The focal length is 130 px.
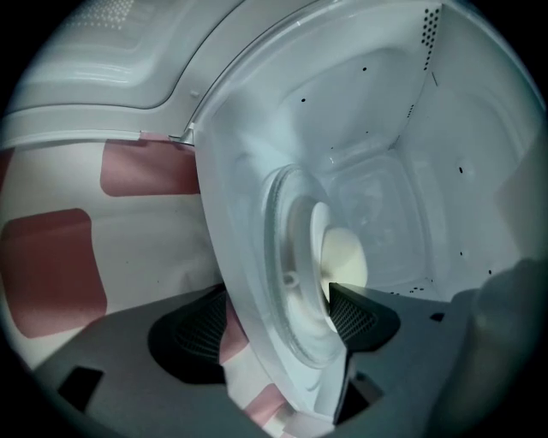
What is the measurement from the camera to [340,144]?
0.181m

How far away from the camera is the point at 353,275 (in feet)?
0.398

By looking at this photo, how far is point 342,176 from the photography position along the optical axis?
25.1cm

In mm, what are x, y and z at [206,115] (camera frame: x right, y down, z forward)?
(-47, -72, 68)

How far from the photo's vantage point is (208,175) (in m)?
0.073

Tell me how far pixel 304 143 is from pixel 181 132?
140 mm

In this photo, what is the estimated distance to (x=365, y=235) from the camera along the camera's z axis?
0.783 ft

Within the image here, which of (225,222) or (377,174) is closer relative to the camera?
(225,222)

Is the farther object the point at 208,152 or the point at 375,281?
the point at 375,281

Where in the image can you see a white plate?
(318, 249)

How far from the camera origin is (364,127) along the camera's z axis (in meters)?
0.144

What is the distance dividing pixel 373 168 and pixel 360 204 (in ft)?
0.257

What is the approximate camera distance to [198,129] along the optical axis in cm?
7.6

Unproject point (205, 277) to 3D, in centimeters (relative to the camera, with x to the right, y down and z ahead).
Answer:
(-5.3, 4.3, 8.7)

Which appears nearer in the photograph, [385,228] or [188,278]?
[188,278]

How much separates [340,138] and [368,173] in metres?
0.110

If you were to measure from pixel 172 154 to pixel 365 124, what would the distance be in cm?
23.5

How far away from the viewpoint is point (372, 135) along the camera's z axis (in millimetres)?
160

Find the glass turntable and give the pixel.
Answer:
(278, 257)
